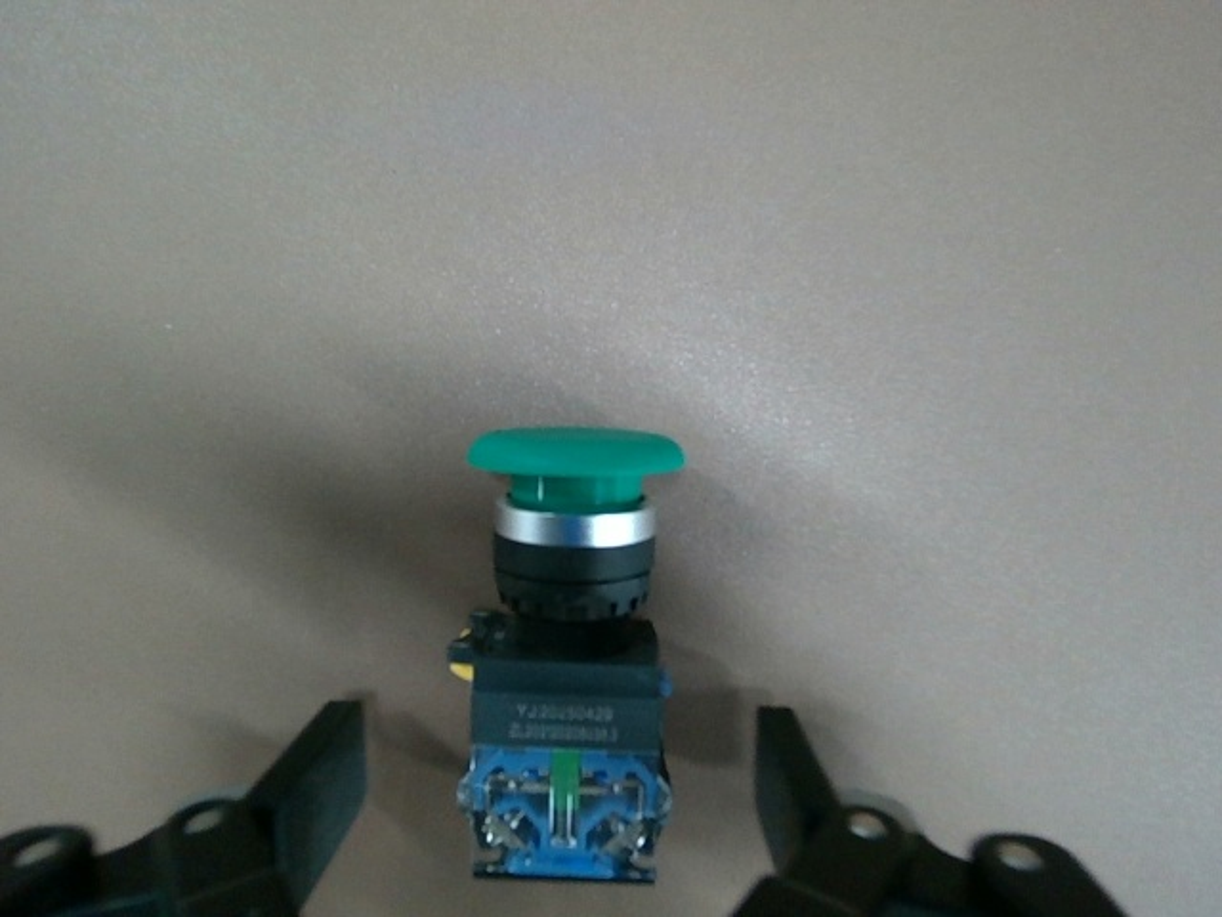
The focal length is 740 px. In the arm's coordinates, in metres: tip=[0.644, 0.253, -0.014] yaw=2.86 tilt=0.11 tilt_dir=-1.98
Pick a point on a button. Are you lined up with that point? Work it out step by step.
Button: pixel (568, 650)
Spot straight below the gripper: (567, 730)
Offset right in the image ≈ 0.002 m
Offset up in the image ≈ 0.027 m
Image right, in the arm's axes = (cos(yaw), sin(yaw)) = (cos(2.86), sin(2.86)) = (-0.961, 0.278)
Image up, in the arm's axes = (-sin(yaw), cos(yaw)) = (-0.278, -0.961)
Move = offset right · image right + offset up · image up = 0.002 · (-0.961, 0.278) + 0.027 · (-0.278, -0.961) = (-0.009, -0.025) m
Goal = tip + move = (0.644, 0.253) + (-0.009, -0.025) = (0.635, 0.228) m
Length of the move = √((-0.009)² + (-0.025)²) = 0.027 m
Lined up (within 0.02 m)? 0.027 ≥ 0.02, so no
